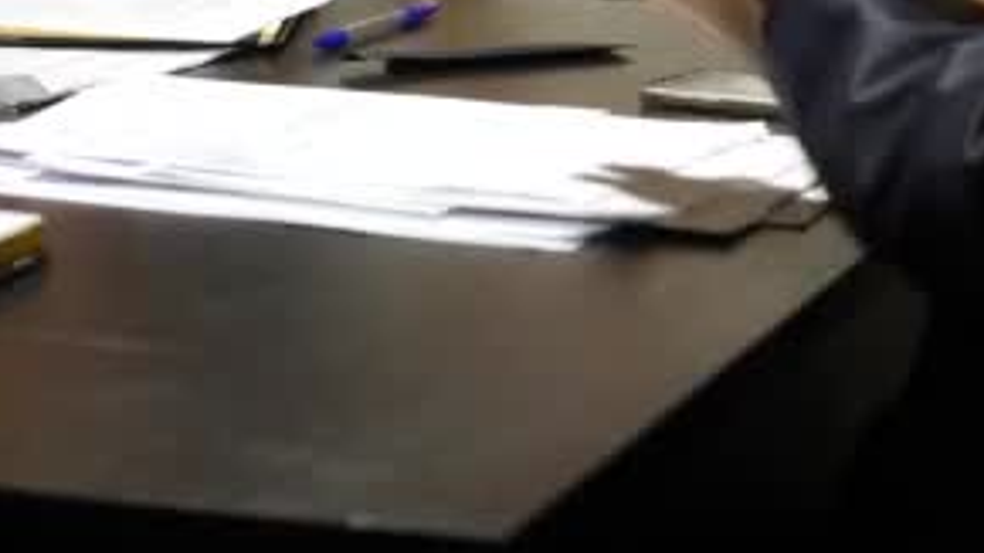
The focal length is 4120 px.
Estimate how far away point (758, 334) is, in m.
1.286
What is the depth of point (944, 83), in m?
1.233
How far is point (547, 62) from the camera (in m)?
1.652
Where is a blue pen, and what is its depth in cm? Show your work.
Pixel: (374, 28)
Endpoints: (317, 45), (442, 8)
Size in the image = √((442 − 317)² + (45 − 8)²) = 130 px
Physical size ≈ 5.3 cm
Distance = focal length × physical size ÷ size in the image = 4120 × 5.3 ÷ 130 = 168.0 cm
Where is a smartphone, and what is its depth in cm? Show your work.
Pixel: (714, 96)
Endpoints: (642, 93), (778, 100)
Size in the image = √((778 − 642)² + (100 − 93)²) = 136 px
Physical size ≈ 5.2 cm
Distance = focal length × physical size ÷ size in the image = 4120 × 5.2 ÷ 136 = 157.5 cm
